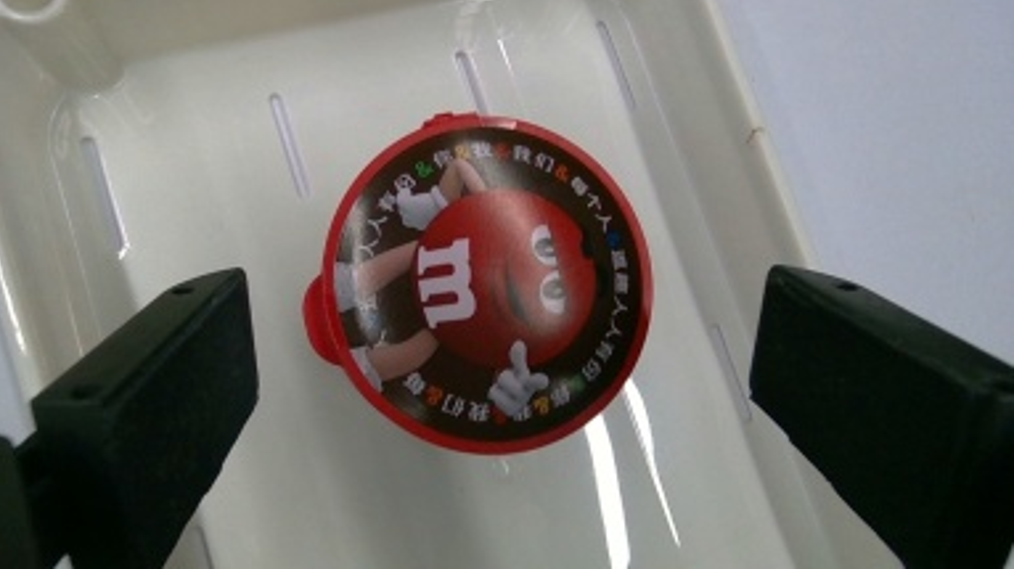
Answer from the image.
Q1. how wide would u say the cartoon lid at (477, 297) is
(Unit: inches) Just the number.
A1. 2.5

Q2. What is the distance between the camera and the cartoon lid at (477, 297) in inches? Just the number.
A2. 4.1

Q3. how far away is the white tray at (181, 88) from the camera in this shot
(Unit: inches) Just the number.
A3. 7.0

